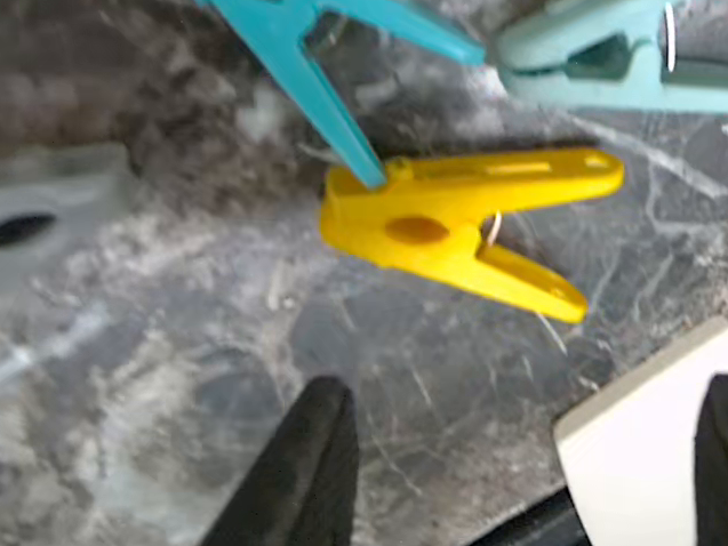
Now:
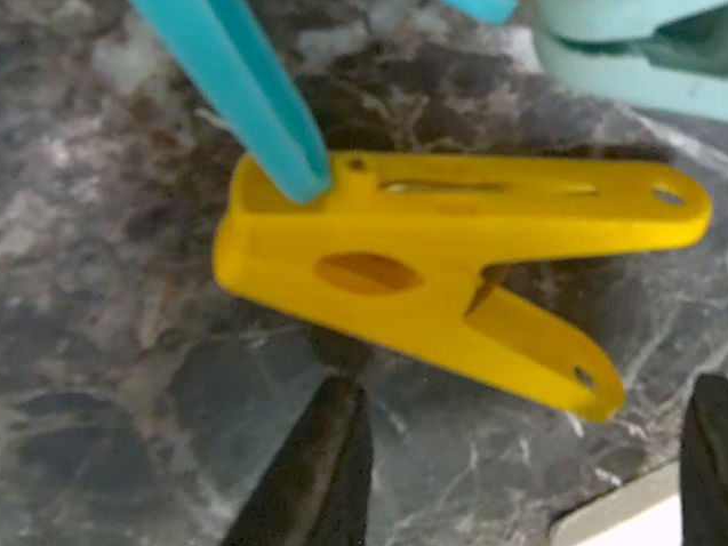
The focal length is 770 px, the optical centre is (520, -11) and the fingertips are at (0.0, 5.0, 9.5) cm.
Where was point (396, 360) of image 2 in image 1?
[438, 293]
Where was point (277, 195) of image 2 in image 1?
[357, 184]
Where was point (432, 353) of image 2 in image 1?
[462, 281]
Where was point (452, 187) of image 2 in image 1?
[459, 174]
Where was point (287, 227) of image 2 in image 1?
[364, 204]
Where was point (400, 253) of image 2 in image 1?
[434, 214]
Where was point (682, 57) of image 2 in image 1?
[588, 72]
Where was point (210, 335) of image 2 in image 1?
[312, 297]
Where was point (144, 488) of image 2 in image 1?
[273, 416]
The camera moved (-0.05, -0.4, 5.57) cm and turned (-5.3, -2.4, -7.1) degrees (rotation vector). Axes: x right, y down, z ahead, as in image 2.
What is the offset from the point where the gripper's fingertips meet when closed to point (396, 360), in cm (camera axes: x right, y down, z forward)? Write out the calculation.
Match in image 1: (438, 293)
Lens distortion: small
With the camera's turn undone = (438, 293) rotated by (5.3, 2.4, 7.1) degrees = (441, 202)
Disparity in y = 202 − 360 = -158 px
Pixels from centre = 202 − (-11) = 213 px
Depth = (focal length × move down − pixels from centre × move ahead) / disparity = (770 × (-0.4) − 213 × 5.57) / (-158) = (-308 − 1186.41) / (-158) = -1494.41 / (-158) = 9.5 cm
Right of the camera ≈ -1.5 cm
Down from the camera ≈ 4.3 cm
Offset = (right, down, depth) − fingertips = (-1.5, 4.3, 9.5) − (0.0, 5.0, 9.5) = (-1.5, -0.7, 0.0) cm
Between the fingers? yes
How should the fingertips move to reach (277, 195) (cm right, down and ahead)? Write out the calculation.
Match in image 1: (357, 184)
Lens distortion: small, but non-square pixels can throw off triangulation
Depth by eye ≈ 7.9 cm
Right of the camera = (x − centre x) × depth / focal length = (277 − 520) × 7.9 / 770 = -2.5 cm
Down from the camera = (y − centre y) × depth / focal length = (195 − (-11)) × 7.9 / 770 = 2.1 cm
Offset = (right, down, depth) − fingertips = (-2.5, 2.1, 7.9) − (0.0, 5.0, 9.5) = (-2.5, -2.9, -1.6) cm
Between the fingers? no
